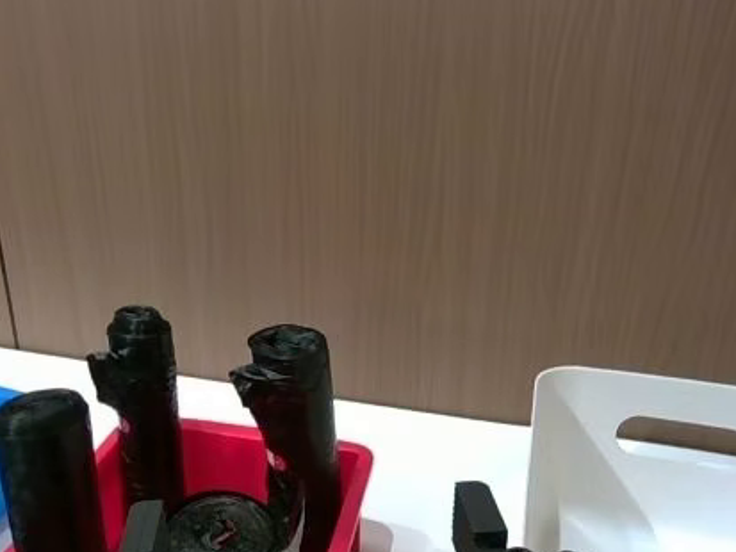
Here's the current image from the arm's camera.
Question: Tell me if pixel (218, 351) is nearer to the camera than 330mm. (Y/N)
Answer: N

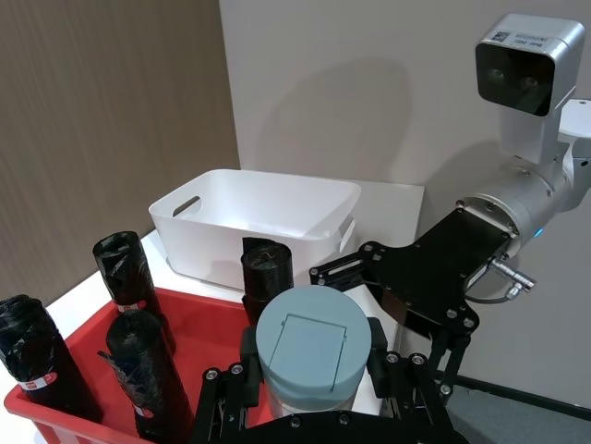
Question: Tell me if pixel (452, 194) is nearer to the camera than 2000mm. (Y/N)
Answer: Y

